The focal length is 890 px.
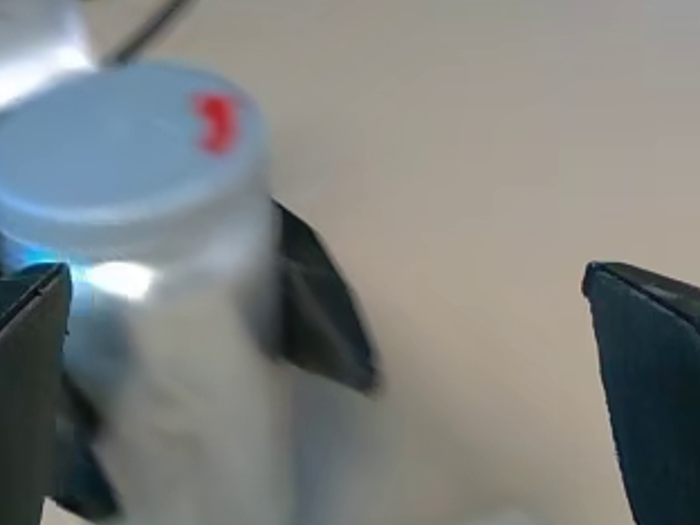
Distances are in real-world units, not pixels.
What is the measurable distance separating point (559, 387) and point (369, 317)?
0.286 ft

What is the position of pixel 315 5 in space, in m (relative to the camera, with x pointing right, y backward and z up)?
(-0.028, -0.690, 0.201)

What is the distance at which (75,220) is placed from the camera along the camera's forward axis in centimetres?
15.9

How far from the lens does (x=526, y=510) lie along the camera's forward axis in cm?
30.9

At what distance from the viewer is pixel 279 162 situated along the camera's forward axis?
506mm

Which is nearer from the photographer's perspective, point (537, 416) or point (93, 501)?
point (93, 501)

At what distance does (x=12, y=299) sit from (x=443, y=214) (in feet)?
1.17

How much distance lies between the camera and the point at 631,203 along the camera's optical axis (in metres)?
0.44

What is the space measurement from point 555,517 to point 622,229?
0.544ft

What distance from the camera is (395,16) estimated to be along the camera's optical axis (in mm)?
651

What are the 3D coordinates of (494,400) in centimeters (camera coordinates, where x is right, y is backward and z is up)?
(5.5, -35.0, -5.3)

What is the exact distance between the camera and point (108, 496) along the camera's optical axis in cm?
20.2

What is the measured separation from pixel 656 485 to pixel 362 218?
0.35m

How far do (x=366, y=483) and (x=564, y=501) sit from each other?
0.07m

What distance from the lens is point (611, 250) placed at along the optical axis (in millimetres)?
414

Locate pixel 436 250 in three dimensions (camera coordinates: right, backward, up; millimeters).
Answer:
(40, -427, 6)

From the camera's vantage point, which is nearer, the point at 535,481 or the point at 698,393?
the point at 698,393

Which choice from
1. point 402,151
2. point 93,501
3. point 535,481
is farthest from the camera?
point 402,151

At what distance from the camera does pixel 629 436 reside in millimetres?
116

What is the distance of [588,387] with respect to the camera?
351mm

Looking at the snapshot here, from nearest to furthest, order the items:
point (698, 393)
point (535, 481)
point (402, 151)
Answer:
point (698, 393) < point (535, 481) < point (402, 151)
